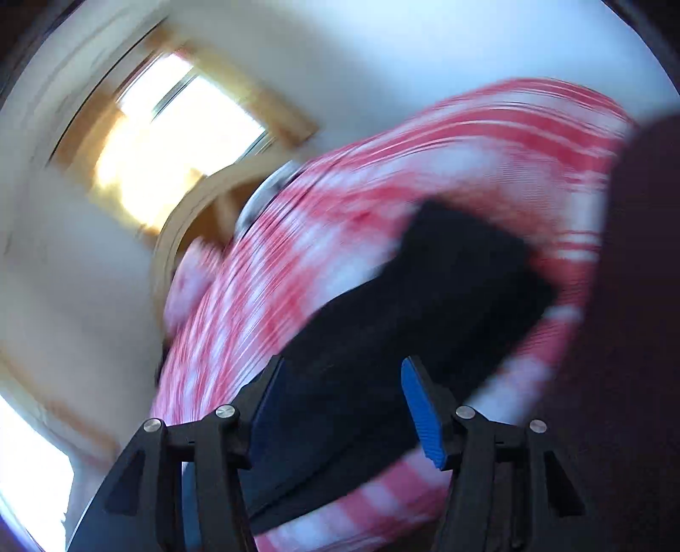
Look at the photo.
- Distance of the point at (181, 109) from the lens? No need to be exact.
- 144 centimeters
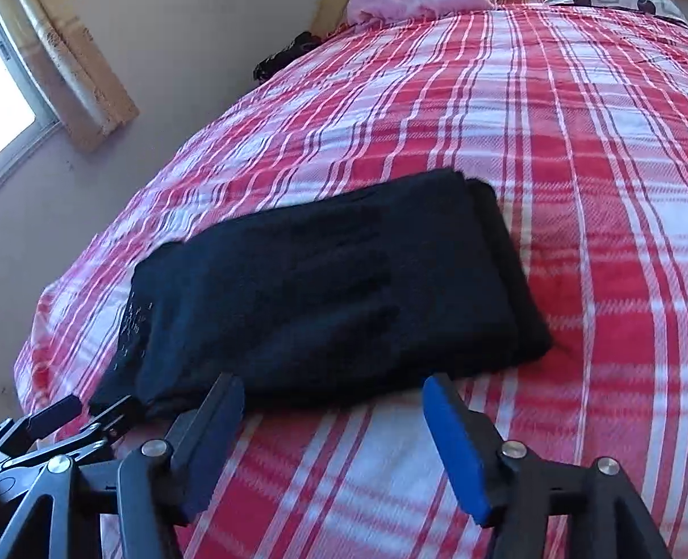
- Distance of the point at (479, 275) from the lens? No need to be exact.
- 17 centimeters
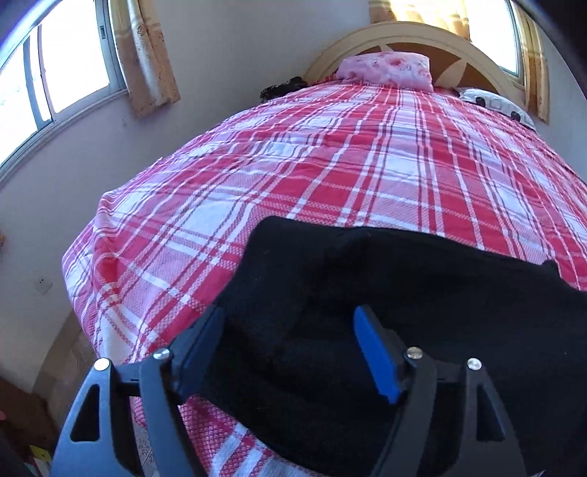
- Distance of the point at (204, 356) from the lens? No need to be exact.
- 8 centimeters
